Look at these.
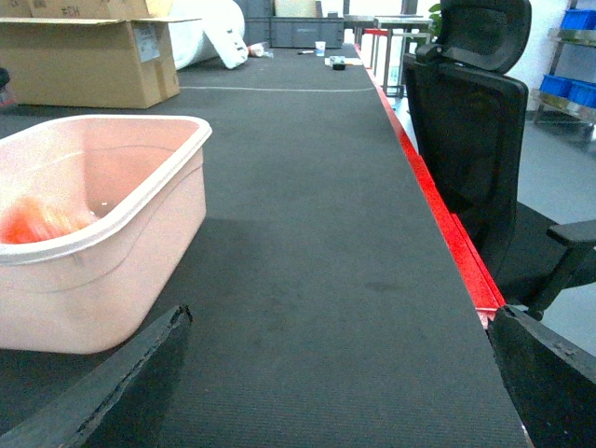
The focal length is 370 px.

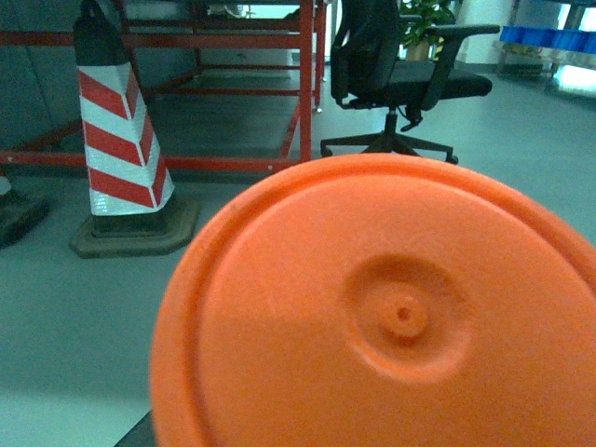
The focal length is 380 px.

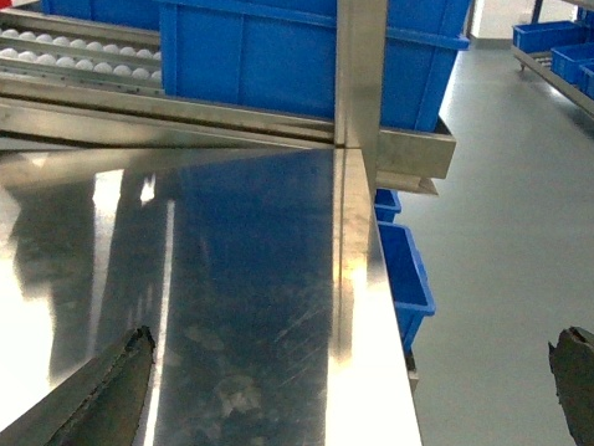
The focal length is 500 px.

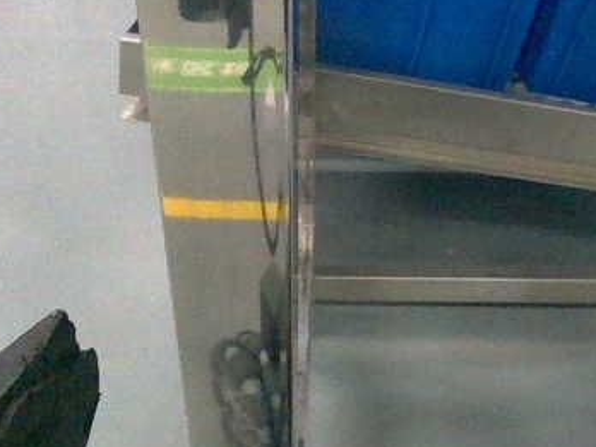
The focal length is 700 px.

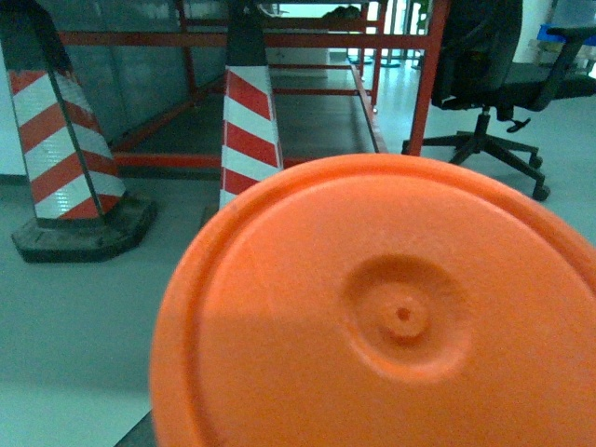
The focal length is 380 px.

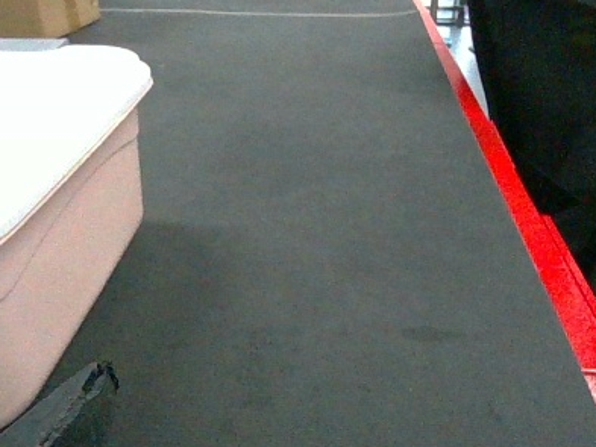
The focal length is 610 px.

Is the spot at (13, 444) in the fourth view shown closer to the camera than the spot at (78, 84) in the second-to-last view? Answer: yes
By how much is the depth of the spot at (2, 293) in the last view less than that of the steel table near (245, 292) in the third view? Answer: 0.138m
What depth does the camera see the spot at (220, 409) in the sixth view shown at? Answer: 0.374m
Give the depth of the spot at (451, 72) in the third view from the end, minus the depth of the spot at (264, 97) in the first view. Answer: -0.458m
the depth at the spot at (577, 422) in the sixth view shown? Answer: 0.365m
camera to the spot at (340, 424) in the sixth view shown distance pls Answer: 0.363m
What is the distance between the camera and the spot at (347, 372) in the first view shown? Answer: 0.340m
